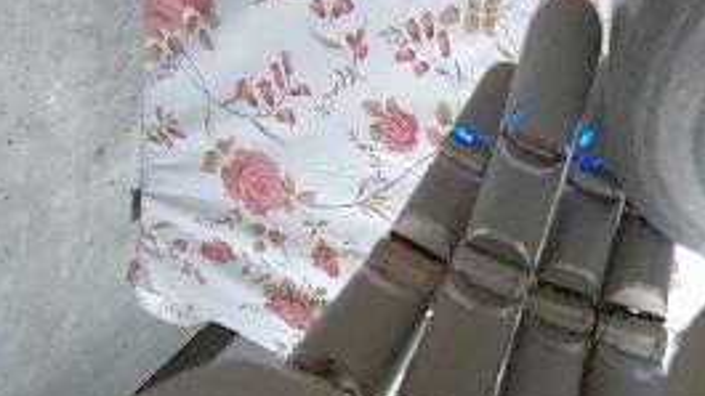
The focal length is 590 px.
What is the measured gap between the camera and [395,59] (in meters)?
0.64

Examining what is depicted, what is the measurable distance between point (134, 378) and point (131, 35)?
26.81 inches

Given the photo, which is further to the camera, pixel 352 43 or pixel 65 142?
pixel 65 142

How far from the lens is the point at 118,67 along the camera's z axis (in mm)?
803

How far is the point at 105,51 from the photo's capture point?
2.550 ft

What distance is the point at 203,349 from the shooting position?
135.2cm

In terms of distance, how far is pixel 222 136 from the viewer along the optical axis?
74.0 cm

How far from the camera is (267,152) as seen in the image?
2.385 ft

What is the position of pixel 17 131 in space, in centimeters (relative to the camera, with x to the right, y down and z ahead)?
(-31.2, -5.0, 73.1)

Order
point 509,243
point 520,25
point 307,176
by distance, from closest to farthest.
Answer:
point 509,243, point 520,25, point 307,176

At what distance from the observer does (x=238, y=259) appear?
0.78 meters

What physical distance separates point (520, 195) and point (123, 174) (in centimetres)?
85.8

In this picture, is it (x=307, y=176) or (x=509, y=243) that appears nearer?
(x=509, y=243)

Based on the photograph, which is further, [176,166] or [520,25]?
[176,166]

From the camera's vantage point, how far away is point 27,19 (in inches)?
26.96

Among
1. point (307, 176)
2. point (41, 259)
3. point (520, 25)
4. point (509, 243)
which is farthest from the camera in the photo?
point (41, 259)

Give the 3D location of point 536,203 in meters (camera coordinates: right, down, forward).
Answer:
(0.034, 0.000, 0.108)

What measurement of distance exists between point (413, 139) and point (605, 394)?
0.57 m

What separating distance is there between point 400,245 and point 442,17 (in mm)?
534

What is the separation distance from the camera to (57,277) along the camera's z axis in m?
0.90

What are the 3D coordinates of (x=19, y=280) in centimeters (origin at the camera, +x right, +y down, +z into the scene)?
(-37.3, 10.2, 84.2)

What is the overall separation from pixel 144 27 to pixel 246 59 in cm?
10.5

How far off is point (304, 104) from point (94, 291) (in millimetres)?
481
